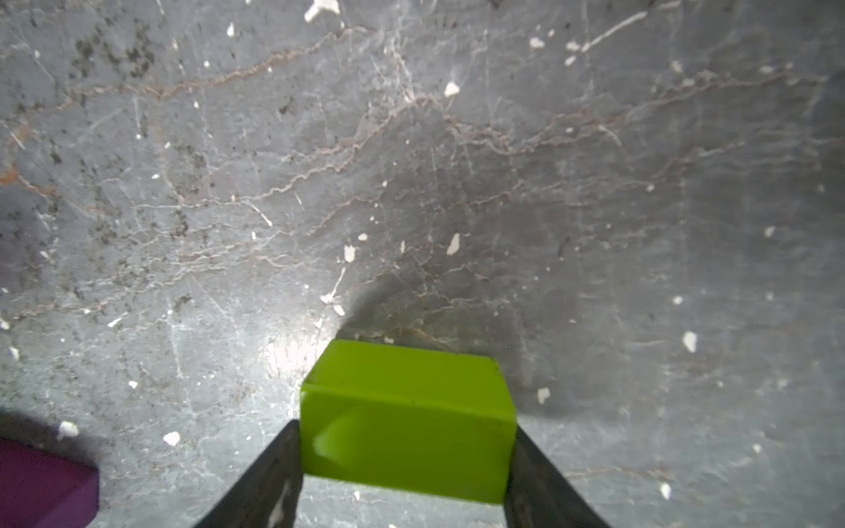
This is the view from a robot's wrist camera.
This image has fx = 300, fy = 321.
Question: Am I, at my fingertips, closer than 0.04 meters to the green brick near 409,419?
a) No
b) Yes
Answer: b

